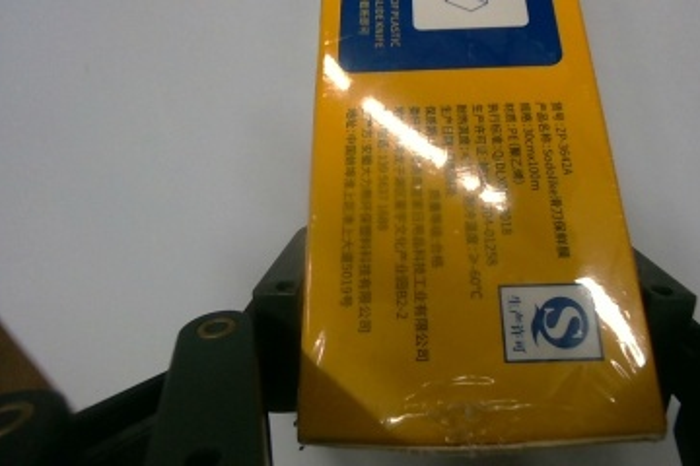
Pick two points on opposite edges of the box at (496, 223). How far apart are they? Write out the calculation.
Actual size ≈ 5.4 cm
Edges: (310, 223), (625, 223)
Apparent size = 625 - 310 = 315 px
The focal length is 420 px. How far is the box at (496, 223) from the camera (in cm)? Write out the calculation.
Depth = focal length * actual size / apparent size = 420 * 5.4 / 315 = 7.2 cm
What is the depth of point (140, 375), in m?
0.118
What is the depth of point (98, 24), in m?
0.159
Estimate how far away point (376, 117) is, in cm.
7.9
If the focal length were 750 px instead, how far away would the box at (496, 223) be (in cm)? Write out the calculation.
Depth = focal length * actual size / apparent size = 750 * 5.4 / 315 = 12.9 cm
